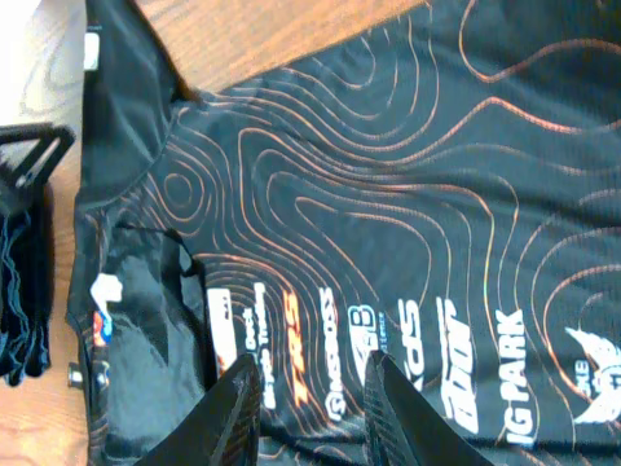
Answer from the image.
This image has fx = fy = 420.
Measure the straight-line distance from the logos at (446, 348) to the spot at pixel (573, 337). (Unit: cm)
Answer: 6.2cm
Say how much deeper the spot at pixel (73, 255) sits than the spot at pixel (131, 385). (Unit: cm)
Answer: 6.9cm
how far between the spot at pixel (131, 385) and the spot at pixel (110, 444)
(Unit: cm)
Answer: 9.1cm
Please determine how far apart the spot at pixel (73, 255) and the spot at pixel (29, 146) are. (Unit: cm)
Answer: 16.3cm
